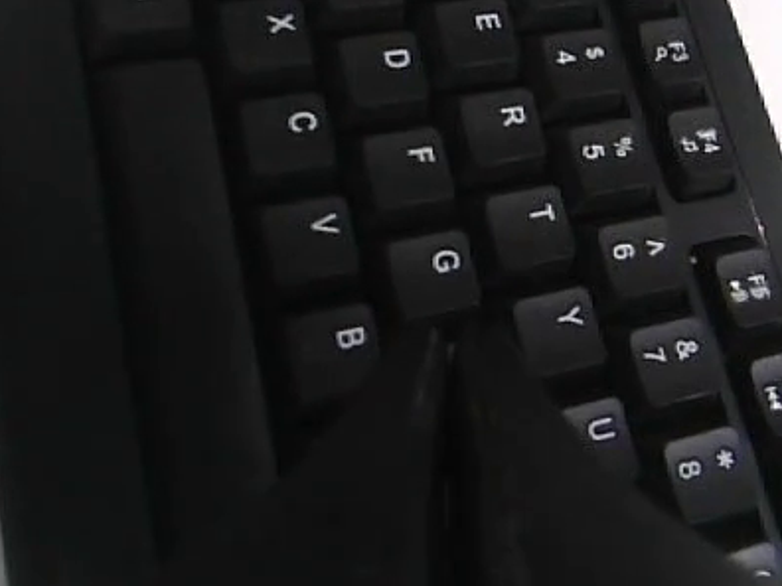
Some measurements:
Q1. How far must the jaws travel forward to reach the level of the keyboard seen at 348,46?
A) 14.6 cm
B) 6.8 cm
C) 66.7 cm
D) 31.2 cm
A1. B) 6.8 cm

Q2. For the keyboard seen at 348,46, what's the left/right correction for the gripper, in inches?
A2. left: 0.6 in

